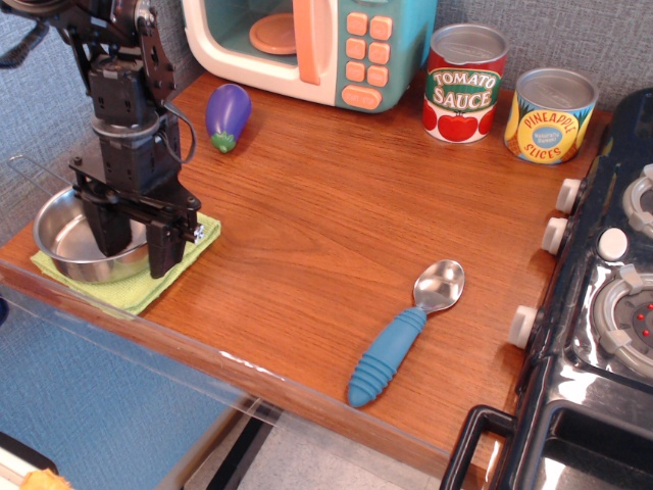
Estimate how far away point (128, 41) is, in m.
0.328
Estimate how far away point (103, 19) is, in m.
0.301
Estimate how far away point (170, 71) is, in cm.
38.5
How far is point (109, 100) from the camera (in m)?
0.362
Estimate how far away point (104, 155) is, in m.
0.389
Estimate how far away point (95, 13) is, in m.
0.299
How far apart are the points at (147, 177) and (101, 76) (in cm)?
7.0
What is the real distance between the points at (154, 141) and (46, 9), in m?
0.132
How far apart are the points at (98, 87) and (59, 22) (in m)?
0.054
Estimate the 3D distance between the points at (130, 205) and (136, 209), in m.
0.007
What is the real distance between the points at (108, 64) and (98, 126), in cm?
3.6
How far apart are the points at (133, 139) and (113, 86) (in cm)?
3.2
